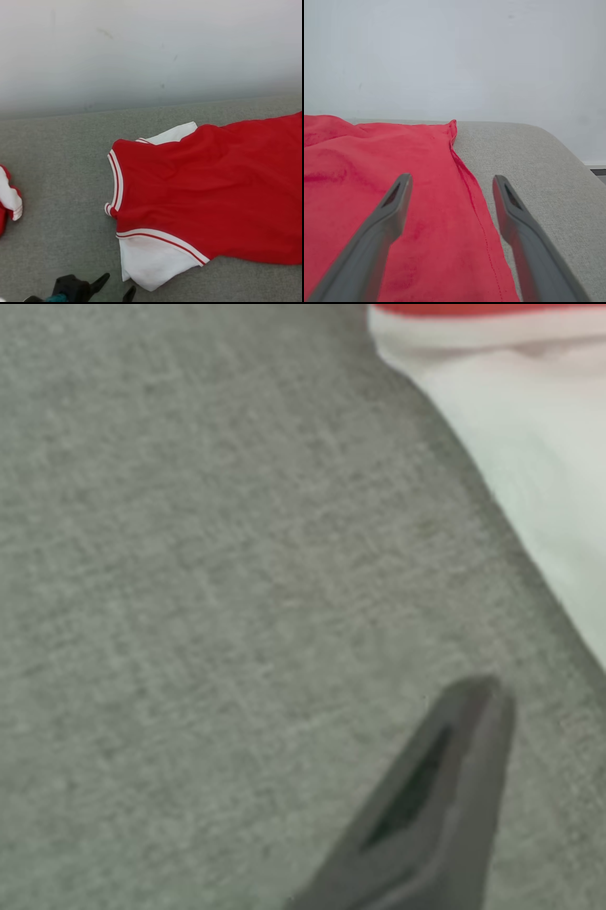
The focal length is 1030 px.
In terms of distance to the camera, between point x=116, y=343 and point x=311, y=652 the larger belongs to point x=116, y=343.
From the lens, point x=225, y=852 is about 4.9 inches away.
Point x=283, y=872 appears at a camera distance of 4.8 inches.
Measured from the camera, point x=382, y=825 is 3.5 inches away.
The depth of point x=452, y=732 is 3.8 inches.
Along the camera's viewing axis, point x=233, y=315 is 6.6 inches out.
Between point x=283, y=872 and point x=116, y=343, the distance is 3.3 inches.
